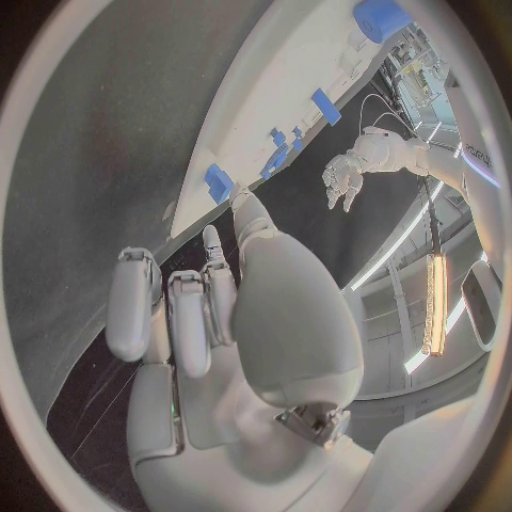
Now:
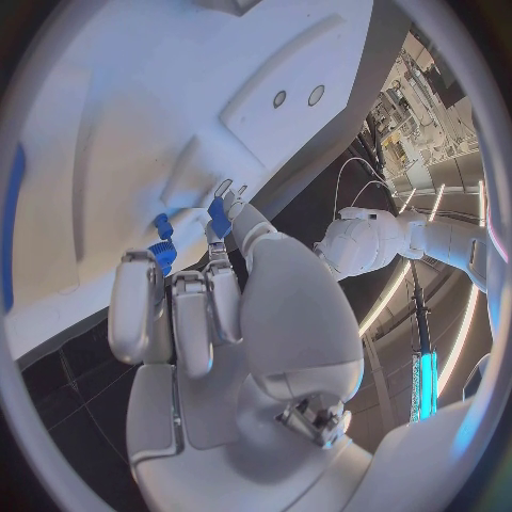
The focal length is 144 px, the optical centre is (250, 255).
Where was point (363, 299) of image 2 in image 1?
[387, 219]
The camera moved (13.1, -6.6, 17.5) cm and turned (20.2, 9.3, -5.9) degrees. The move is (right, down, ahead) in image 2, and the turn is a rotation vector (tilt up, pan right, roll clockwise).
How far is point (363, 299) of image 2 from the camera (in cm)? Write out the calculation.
Same point in image 1: (387, 219)
Lens distortion: too large to triangulate
Estimated depth ≈ 99.4 cm
